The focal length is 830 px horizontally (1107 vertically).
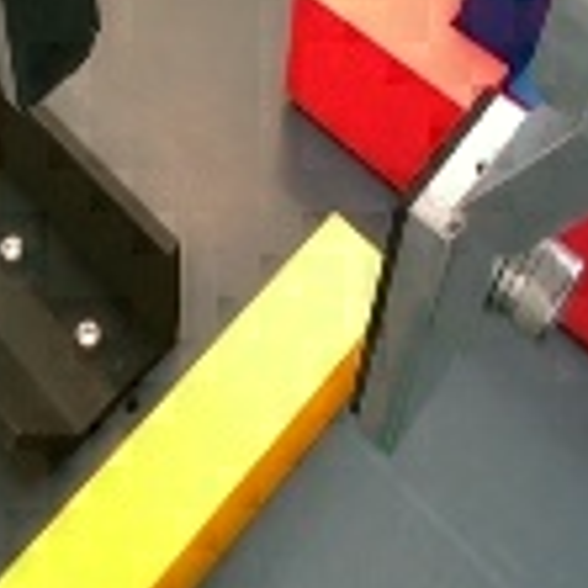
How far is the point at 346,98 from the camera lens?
404 millimetres

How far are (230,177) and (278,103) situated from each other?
0.047 m

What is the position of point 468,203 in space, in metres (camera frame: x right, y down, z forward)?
(0.022, -0.008, 0.113)

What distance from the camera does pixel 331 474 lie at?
1.101ft

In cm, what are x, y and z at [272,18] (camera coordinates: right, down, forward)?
(-1.3, -11.2, 46.4)

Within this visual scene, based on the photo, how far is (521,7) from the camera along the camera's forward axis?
0.366 m

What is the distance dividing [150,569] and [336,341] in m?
0.099

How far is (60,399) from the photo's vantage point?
1.074 ft

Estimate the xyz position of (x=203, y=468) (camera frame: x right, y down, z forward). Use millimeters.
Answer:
(-32, 46, 288)

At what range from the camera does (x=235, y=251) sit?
1.258 feet

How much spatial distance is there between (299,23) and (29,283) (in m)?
0.157

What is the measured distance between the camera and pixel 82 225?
0.353 m

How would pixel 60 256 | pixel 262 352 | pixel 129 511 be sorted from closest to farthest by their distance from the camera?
1. pixel 129 511
2. pixel 262 352
3. pixel 60 256

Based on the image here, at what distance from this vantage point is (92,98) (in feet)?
1.382

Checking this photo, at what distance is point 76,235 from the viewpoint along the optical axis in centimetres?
36.0

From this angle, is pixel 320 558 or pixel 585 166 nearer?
pixel 585 166

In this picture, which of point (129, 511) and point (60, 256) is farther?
point (60, 256)

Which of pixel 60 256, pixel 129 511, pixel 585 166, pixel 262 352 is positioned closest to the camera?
pixel 585 166

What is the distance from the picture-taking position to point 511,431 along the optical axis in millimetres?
356

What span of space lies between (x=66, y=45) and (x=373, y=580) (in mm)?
203

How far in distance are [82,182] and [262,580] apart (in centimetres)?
14.1

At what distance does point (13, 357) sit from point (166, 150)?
0.119 meters

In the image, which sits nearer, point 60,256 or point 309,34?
point 60,256
